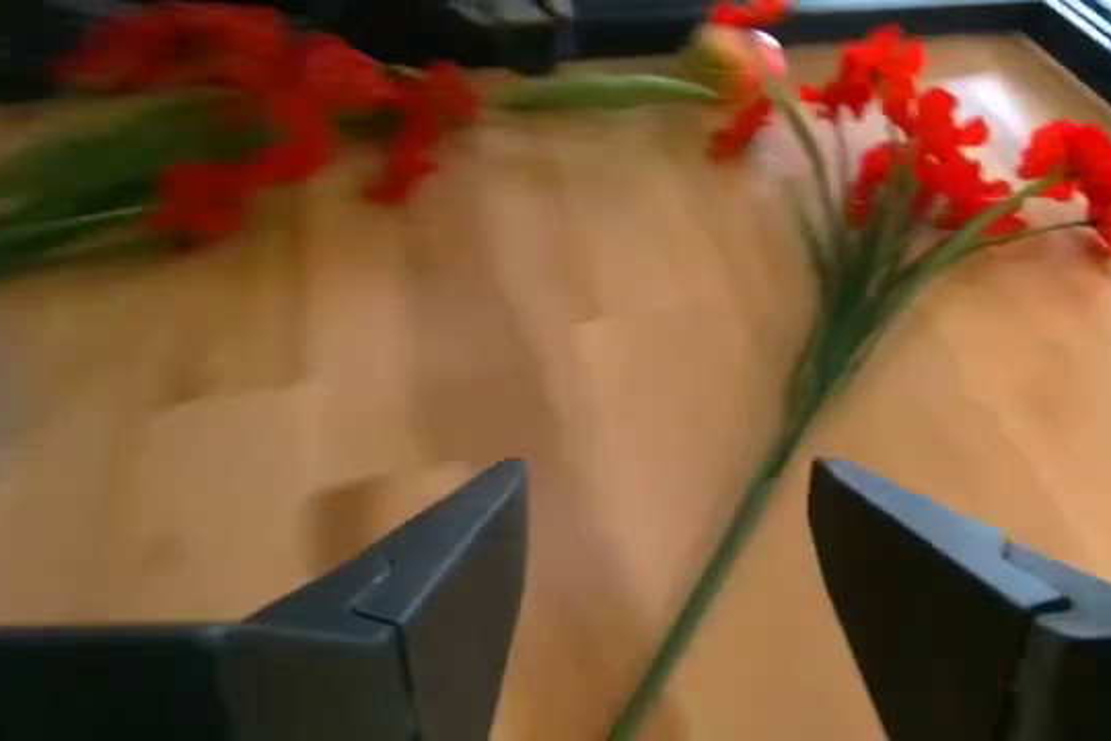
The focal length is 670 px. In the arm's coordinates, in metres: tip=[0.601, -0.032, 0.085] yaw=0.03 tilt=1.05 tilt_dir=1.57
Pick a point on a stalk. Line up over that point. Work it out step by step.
Stalk: pixel (758, 505)
Where the gripper would land: (639, 639)
Gap right in the image ≈ 0.036 m
Gap up in the image ≈ 0.039 m
Image right, in the arm's axes = (cos(yaw), sin(yaw)) = (cos(0.03), sin(0.03)) = (1.000, 0.030)
Image up, in the arm's axes = (-sin(yaw), cos(yaw)) = (-0.030, 1.000)
Move = gap right · image right + gap up · image up = 0.036 · (1.000, 0.030) + 0.039 · (-0.030, 1.000) = (0.035, 0.040) m
Goal = tip + move = (0.601, -0.032) + (0.035, 0.040) = (0.636, 0.008) m
Length of the move = √(0.035² + 0.040²) = 0.053 m
Lined up to begin with (within 0.02 m)? 0.053 ≥ 0.02, so no
